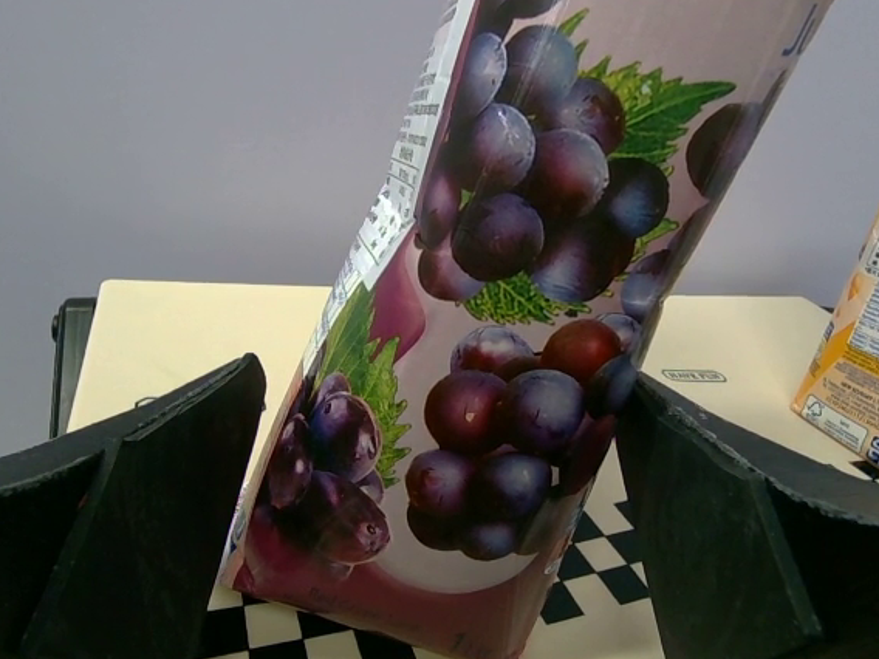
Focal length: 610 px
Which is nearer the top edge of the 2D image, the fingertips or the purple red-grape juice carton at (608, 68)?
The purple red-grape juice carton at (608, 68).
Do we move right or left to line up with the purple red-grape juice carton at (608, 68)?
Right.
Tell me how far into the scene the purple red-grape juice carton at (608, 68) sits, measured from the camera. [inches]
3.5 inches.
